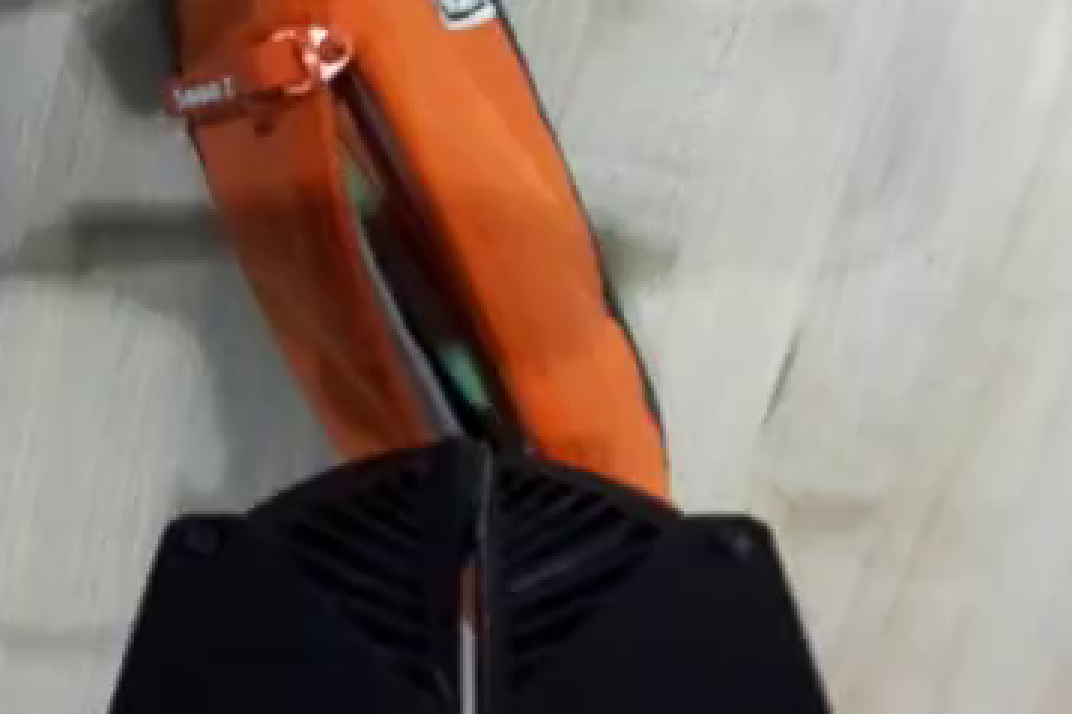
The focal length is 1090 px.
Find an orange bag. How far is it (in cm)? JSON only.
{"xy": [389, 177], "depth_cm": 22.8}
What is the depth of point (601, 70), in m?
0.316
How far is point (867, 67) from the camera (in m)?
0.327
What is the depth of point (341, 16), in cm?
21.3
